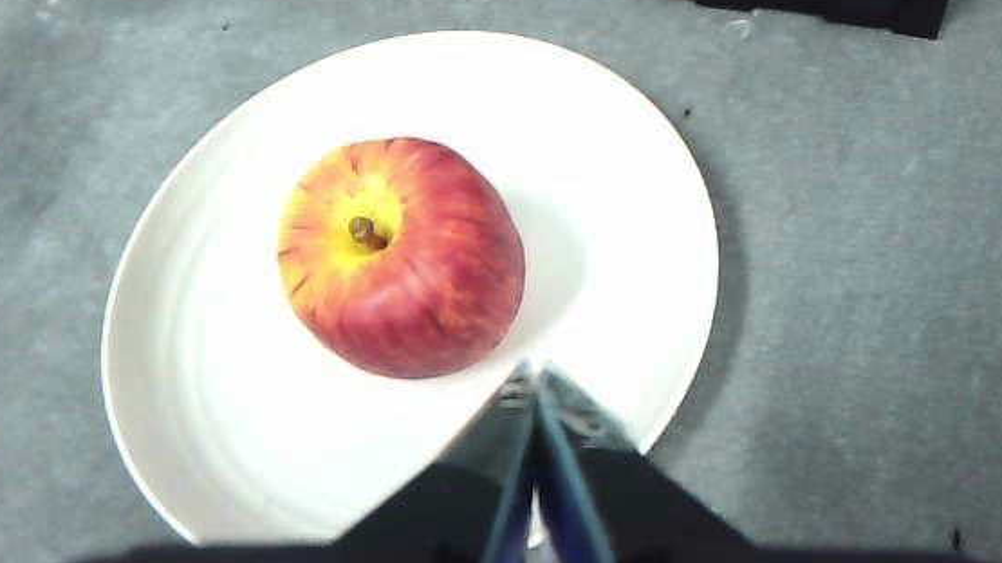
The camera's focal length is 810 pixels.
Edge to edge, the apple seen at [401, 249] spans 0.07 m.
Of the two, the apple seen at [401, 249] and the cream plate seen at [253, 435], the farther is the cream plate.
